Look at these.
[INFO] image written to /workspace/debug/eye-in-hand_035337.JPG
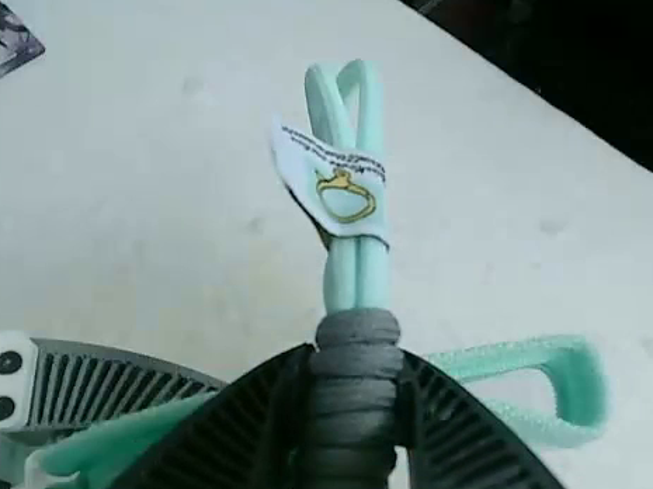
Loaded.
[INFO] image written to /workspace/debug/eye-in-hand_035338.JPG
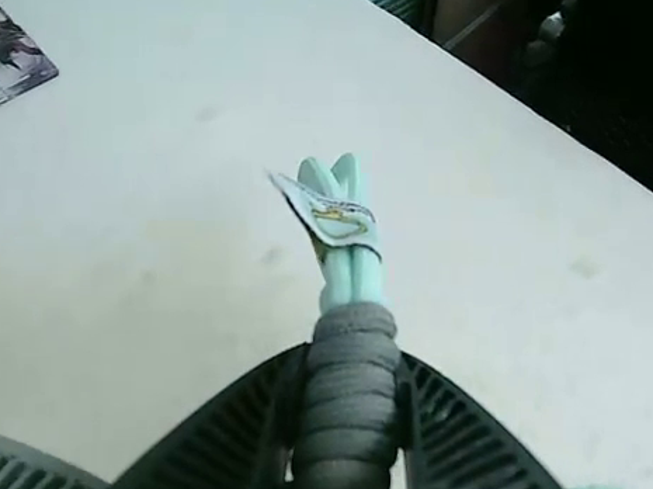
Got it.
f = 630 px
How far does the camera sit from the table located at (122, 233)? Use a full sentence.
The table located at (122, 233) sits 38.3 cm from the camera.
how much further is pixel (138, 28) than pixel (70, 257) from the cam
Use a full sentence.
Relative to the camera, pixel (138, 28) is deeper than pixel (70, 257) by 10.9 cm.
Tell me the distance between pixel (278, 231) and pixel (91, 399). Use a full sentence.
Between pixel (278, 231) and pixel (91, 399), the distance is 14.4 cm.
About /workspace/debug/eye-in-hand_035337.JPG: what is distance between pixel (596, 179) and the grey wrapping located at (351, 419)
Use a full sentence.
The Euclidean distance from pixel (596, 179) to the grey wrapping located at (351, 419) measures 41.9 cm.
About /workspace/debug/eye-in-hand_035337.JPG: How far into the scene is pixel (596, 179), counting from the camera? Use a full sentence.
The image puts pixel (596, 179) at a depth of 47.8 cm.
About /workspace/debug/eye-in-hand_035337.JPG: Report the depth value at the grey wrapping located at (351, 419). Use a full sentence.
The distance between the lens and the grey wrapping located at (351, 419) is 12.2 cm.
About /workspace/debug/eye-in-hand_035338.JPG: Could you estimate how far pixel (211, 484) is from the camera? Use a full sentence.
Pixel (211, 484) is at a depth of 9.2 cm.
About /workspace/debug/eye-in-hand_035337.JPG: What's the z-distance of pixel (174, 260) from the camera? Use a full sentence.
The camera's distance to pixel (174, 260) comes out to 39.4 cm.
